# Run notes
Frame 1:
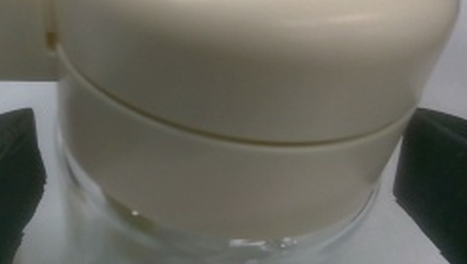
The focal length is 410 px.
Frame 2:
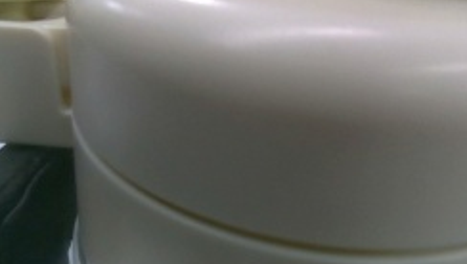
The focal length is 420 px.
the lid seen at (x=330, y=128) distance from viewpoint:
0.043 m
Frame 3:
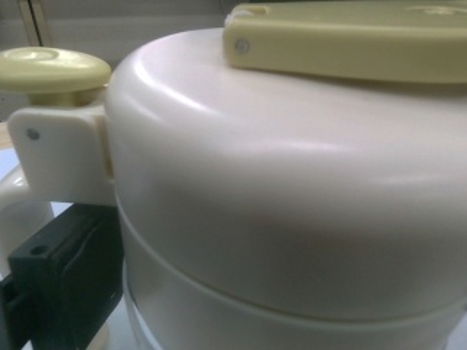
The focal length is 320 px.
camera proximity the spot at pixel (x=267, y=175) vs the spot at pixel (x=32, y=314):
the spot at pixel (x=267, y=175)
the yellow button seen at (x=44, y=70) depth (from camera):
0.051 m
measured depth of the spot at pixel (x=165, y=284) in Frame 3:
0.051 m
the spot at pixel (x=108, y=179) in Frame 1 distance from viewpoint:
0.071 m
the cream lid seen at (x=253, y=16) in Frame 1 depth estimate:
0.056 m
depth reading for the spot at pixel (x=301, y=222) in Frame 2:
0.049 m
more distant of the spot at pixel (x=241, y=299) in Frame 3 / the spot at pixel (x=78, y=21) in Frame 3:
the spot at pixel (x=78, y=21) in Frame 3
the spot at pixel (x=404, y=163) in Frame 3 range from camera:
0.037 m
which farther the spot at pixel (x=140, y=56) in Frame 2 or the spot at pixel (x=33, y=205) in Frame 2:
the spot at pixel (x=33, y=205) in Frame 2
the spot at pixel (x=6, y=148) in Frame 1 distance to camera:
0.072 m
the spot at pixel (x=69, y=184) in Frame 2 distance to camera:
0.078 m
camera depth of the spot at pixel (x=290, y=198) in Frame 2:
0.048 m
